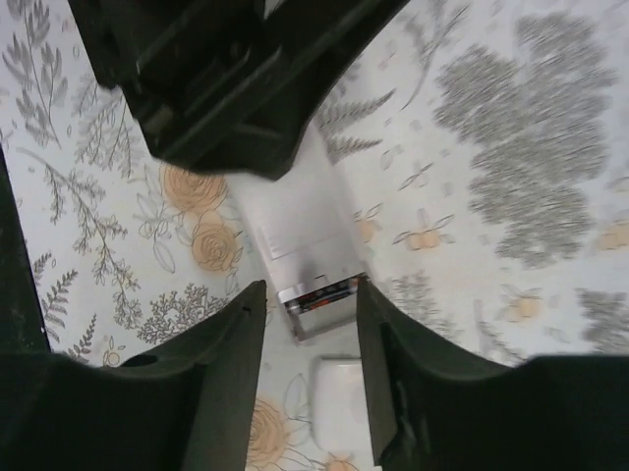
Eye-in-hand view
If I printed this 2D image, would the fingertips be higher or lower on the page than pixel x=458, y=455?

higher

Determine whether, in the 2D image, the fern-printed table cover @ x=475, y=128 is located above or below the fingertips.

above

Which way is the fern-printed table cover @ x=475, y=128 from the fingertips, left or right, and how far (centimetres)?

8.6 right

